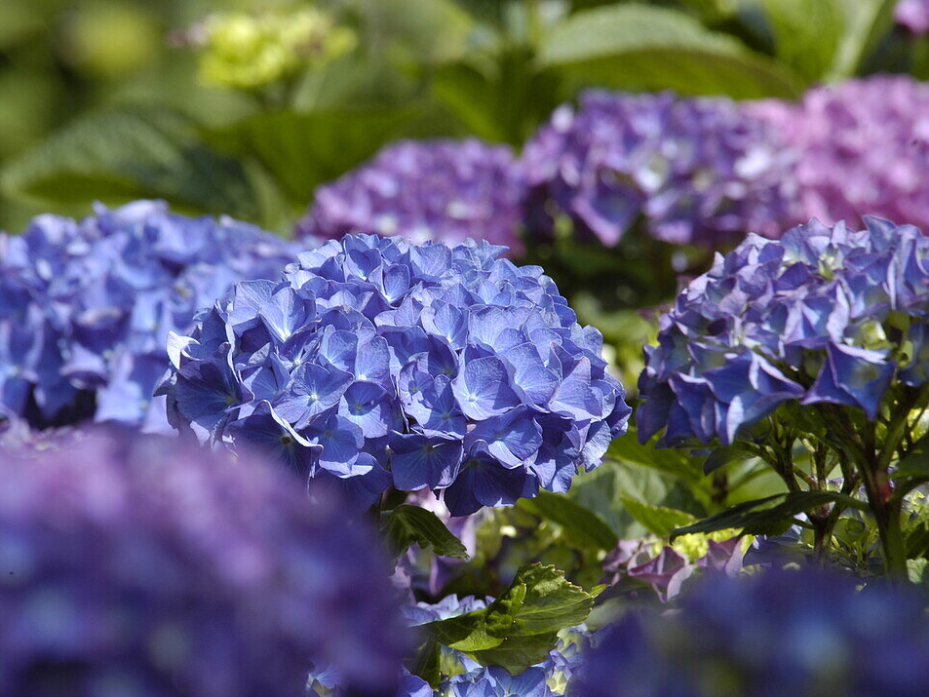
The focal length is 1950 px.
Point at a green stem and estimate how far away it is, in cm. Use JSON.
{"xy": [892, 540], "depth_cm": 66.1}
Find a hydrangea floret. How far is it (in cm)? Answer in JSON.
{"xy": [403, 374], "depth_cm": 65.9}
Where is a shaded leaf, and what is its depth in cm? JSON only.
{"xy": [321, 140], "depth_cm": 114.1}
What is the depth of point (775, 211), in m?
1.02
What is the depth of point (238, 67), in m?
1.16
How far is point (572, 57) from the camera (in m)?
1.10
